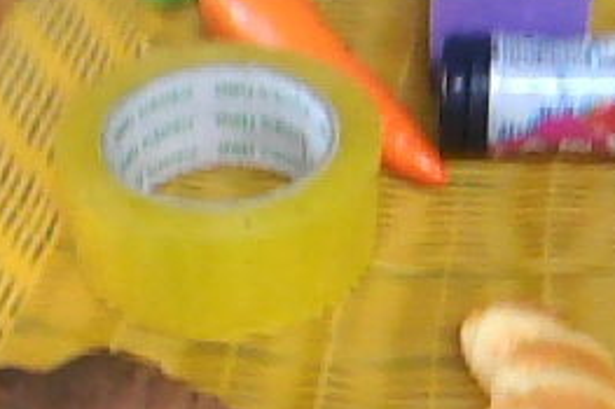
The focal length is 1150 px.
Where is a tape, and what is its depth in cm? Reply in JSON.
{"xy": [183, 265], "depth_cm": 35.9}
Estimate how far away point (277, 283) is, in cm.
36.9
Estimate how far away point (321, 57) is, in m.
0.446
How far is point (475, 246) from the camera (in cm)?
40.7
